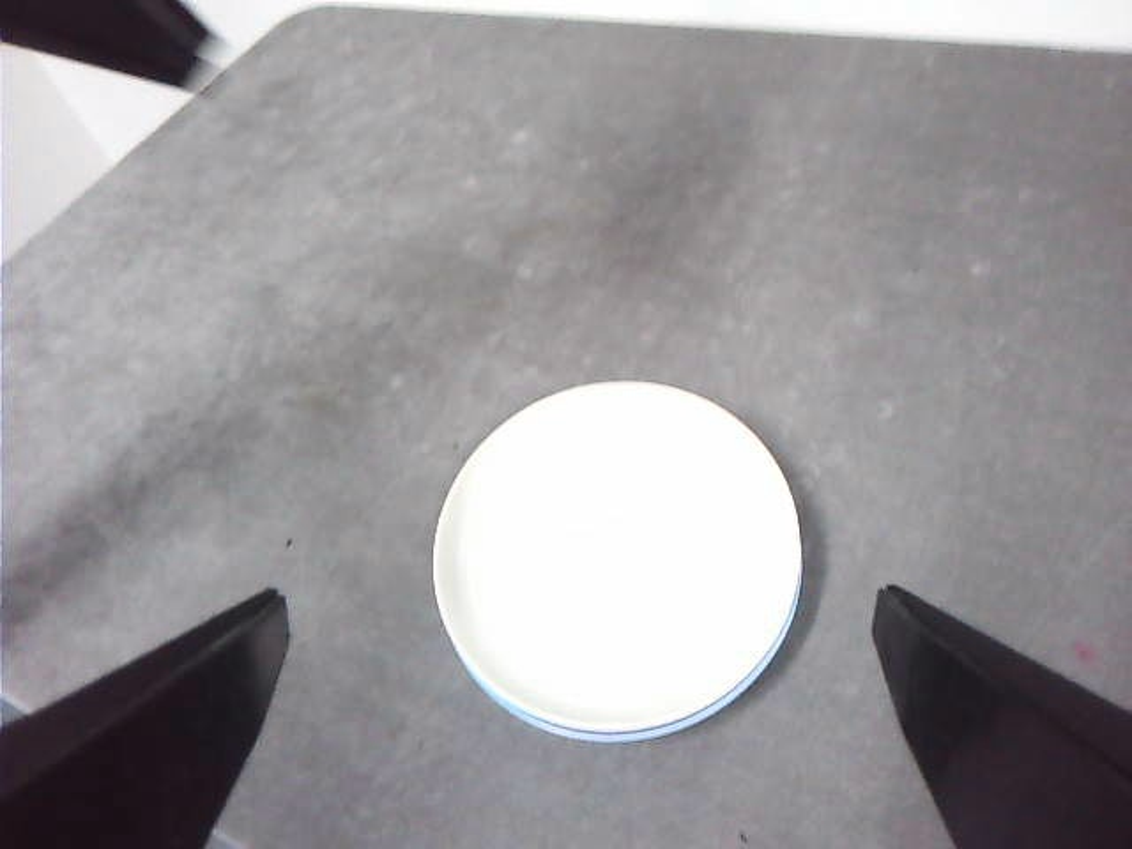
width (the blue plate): 20.7 cm
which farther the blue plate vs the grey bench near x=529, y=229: the grey bench
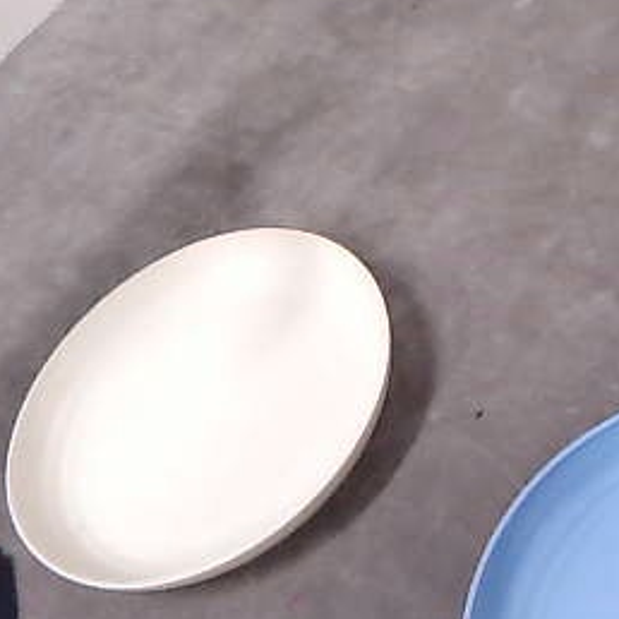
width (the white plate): 19.7 cm
